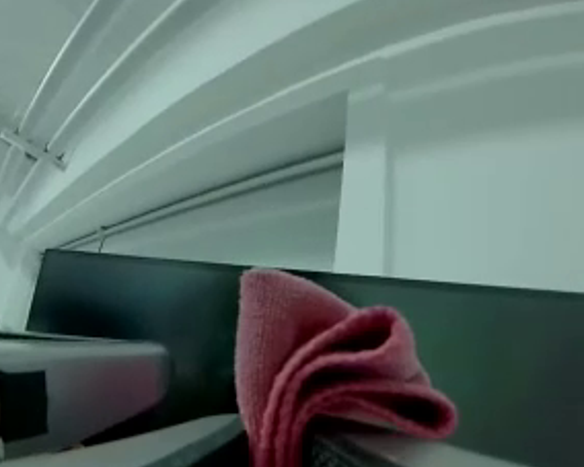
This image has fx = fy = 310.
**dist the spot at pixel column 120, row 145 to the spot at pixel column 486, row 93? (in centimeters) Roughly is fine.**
I'd say 145 centimeters.

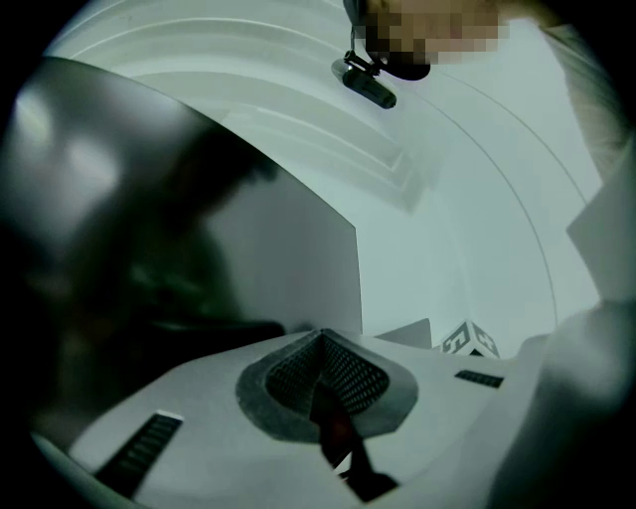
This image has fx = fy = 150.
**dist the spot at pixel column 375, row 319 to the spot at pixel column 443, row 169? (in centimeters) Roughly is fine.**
I'd say 88 centimeters.

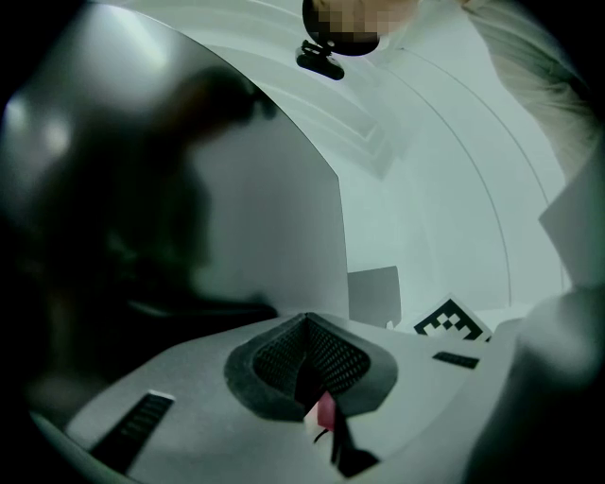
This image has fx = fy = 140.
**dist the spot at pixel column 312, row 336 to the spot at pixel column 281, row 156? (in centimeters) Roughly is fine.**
I'd say 17 centimeters.

